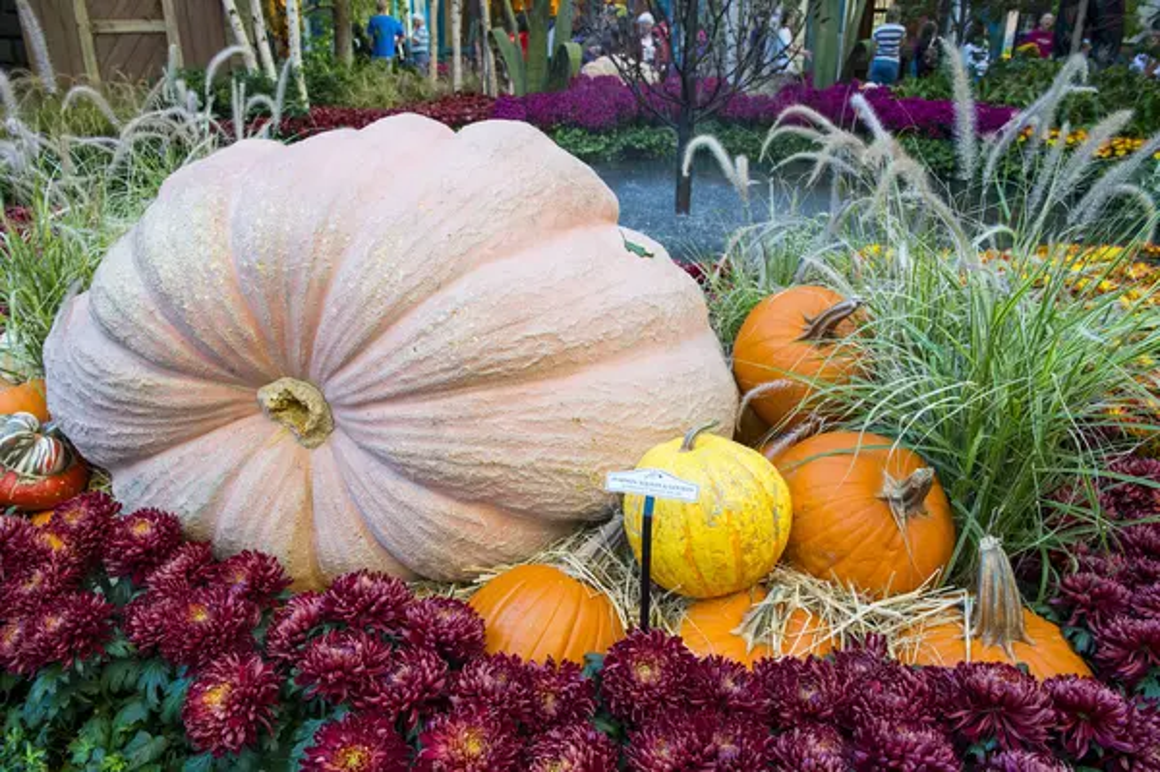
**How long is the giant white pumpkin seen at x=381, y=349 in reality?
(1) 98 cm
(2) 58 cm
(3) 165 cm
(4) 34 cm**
(1) 98 cm

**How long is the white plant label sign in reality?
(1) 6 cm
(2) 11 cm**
(2) 11 cm

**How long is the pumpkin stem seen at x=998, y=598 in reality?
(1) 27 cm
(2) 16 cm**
(2) 16 cm

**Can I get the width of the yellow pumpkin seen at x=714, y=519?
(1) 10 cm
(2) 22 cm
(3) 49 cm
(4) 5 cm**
(2) 22 cm

